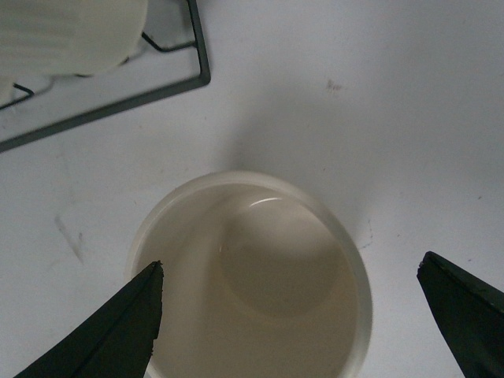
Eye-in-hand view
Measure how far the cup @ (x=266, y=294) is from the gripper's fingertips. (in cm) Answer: It measures 10.5 cm.
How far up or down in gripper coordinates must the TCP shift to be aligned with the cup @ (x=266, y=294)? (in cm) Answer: The gripper should go 8.4 cm down.
